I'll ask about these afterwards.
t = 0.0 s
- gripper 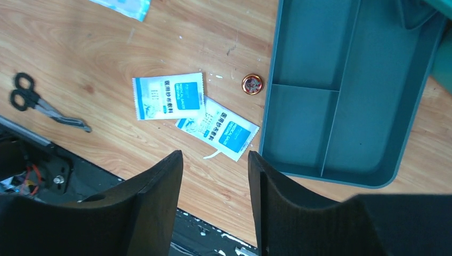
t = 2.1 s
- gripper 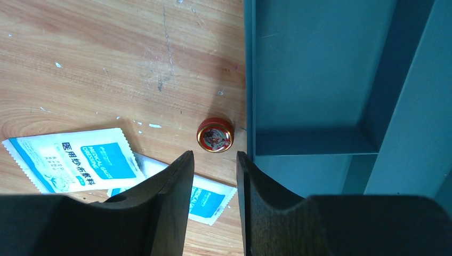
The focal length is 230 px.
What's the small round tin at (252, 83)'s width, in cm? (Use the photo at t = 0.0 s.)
2.6 centimetres.
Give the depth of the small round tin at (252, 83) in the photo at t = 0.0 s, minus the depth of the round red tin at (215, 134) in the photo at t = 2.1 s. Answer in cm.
12.6 centimetres.
